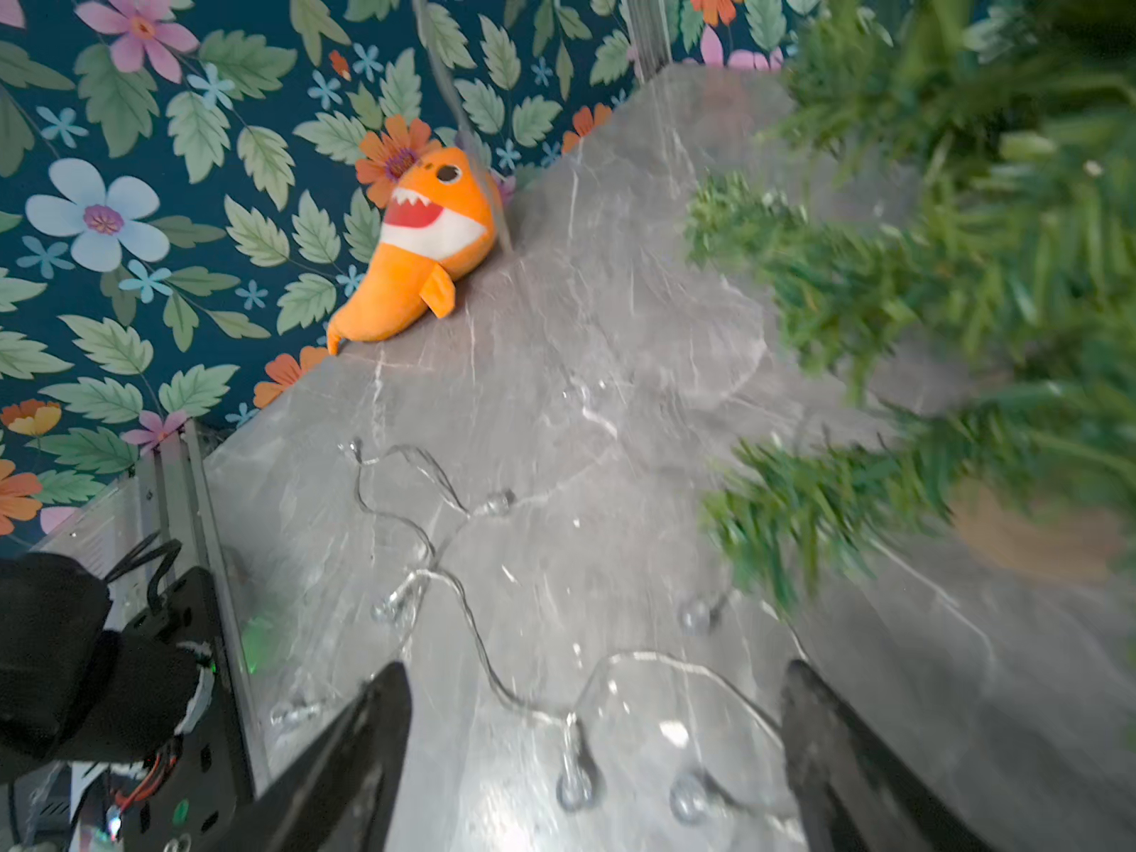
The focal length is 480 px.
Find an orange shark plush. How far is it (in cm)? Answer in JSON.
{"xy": [439, 232], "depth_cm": 43.8}
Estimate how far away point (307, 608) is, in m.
0.341
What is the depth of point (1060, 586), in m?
0.210
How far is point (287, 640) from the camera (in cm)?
33.2
